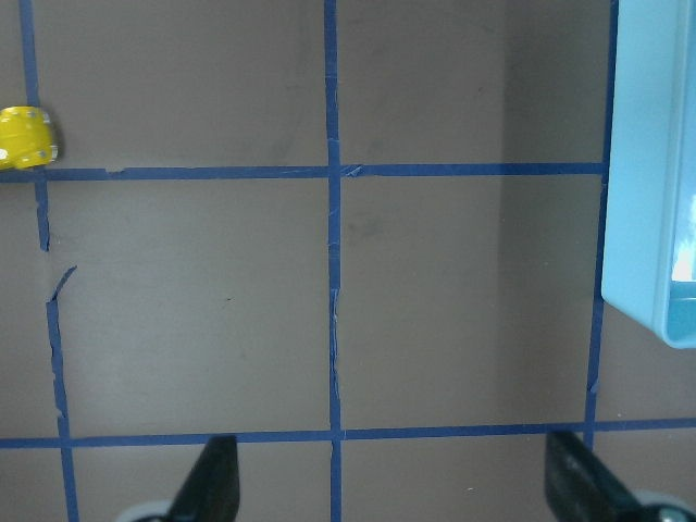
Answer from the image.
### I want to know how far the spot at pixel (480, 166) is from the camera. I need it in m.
Maybe 0.433 metres.

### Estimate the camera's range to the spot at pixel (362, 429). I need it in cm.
Estimated at 46.5 centimetres.

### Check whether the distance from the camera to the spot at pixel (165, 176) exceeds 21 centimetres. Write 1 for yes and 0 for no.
1

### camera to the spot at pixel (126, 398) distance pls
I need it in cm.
Roughly 45.2 centimetres from the viewpoint.

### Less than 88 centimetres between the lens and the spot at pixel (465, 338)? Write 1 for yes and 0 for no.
1

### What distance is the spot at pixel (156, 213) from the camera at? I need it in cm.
42.8 centimetres or so.

